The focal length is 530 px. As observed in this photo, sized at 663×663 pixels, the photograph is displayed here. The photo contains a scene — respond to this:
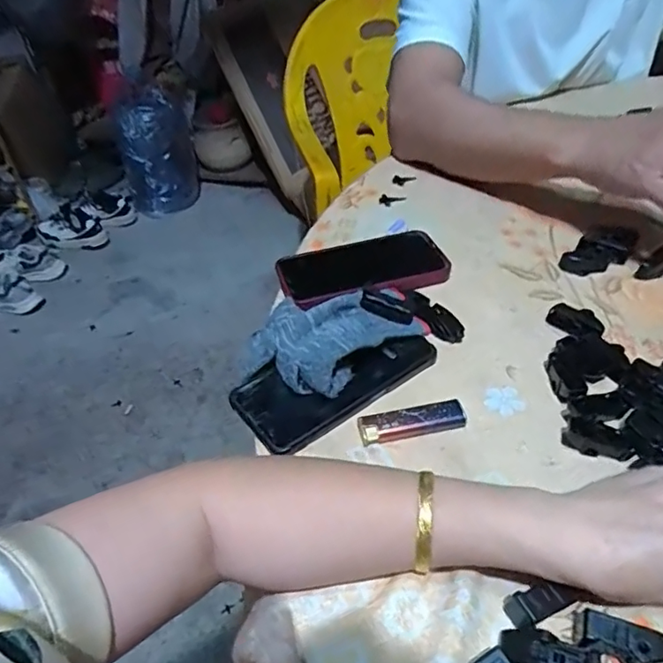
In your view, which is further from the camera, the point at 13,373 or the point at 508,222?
the point at 13,373

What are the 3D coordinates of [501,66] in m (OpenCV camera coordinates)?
(0.237, -0.366, 0.793)

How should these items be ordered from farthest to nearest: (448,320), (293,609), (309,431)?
(448,320), (309,431), (293,609)

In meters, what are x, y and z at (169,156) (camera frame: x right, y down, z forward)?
(-0.655, -0.696, 2.211)

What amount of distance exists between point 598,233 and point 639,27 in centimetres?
50.7

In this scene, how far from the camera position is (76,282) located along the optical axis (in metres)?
2.006

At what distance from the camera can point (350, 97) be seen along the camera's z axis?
5.040 feet

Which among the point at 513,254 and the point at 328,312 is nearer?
the point at 328,312

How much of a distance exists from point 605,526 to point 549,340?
21.2 centimetres

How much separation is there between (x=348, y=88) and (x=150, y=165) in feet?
3.458

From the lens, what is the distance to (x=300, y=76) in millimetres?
1346

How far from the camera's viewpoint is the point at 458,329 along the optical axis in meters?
0.472

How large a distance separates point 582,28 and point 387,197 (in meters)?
0.417

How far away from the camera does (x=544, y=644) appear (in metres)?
0.271

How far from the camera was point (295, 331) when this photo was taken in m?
0.420

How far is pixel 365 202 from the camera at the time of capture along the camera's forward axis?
2.146ft

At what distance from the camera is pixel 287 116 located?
1.372 m

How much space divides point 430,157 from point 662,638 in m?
0.577

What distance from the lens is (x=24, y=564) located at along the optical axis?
218mm

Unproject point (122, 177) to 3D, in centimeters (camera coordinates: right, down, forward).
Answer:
(-101.9, -73.9, 264.4)

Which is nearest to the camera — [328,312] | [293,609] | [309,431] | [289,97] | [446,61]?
[293,609]

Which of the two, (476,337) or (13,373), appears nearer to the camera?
(476,337)

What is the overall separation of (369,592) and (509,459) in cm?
14.2
